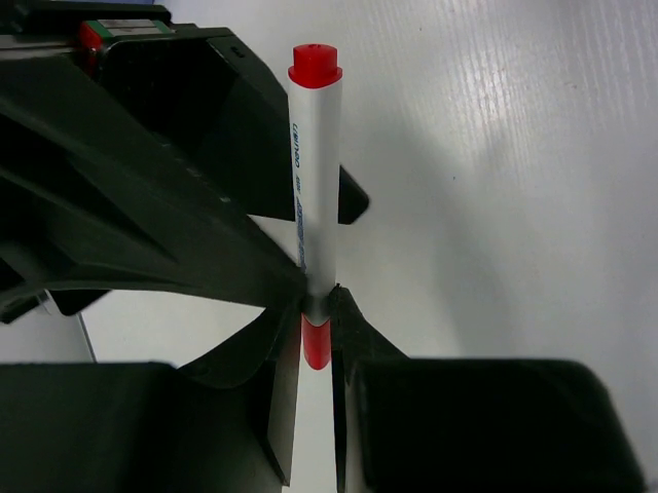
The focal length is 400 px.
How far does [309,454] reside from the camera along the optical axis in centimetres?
37.2

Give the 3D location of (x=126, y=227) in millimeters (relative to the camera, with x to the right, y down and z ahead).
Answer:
(-54, -5, 105)

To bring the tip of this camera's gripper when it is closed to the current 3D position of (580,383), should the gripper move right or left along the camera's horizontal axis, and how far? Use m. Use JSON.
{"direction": "right", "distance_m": 0.027}

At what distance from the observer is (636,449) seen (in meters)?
0.240

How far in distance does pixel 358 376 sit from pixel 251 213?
0.128 metres

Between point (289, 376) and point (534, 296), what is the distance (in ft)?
0.667

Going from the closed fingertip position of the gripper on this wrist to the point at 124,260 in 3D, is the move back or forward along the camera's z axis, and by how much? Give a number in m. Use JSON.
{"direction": "back", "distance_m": 0.036}

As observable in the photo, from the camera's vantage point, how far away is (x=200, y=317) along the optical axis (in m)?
0.407

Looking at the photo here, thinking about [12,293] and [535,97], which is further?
[535,97]

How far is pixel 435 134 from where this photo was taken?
26.0 centimetres

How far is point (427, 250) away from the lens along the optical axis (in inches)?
10.94

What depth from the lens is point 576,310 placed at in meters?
0.241

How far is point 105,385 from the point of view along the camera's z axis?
0.033m

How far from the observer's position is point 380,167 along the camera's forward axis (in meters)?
0.282

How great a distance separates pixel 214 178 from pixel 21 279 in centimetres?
7.1

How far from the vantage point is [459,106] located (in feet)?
0.818

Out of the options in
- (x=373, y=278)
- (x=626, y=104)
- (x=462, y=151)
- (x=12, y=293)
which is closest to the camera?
(x=12, y=293)

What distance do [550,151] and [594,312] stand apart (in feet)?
0.324

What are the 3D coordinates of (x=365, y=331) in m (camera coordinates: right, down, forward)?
(0.008, 0.020, 0.098)

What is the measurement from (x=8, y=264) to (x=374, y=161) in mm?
217

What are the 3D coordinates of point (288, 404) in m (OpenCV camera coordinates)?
(-0.011, 0.039, 0.099)

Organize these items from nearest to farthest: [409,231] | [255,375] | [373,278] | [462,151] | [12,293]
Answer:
[255,375] → [12,293] → [462,151] → [409,231] → [373,278]

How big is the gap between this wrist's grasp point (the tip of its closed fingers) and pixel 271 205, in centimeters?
3.8

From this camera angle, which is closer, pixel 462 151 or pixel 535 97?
pixel 535 97

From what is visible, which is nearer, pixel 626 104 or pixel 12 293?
pixel 12 293

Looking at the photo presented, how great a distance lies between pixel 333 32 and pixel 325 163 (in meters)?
0.218

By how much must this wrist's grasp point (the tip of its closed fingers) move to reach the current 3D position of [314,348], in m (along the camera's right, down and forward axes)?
(0.000, 0.020, 0.005)
